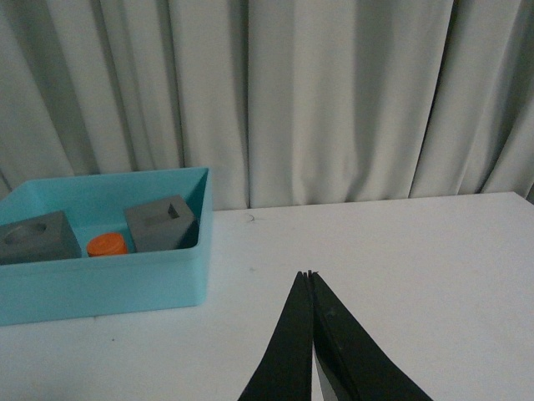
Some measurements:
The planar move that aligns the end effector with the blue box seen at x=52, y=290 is 267 mm to the left and 219 mm down.
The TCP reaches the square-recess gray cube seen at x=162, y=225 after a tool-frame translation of 156 mm to the left, 188 mm down and 311 mm forward.
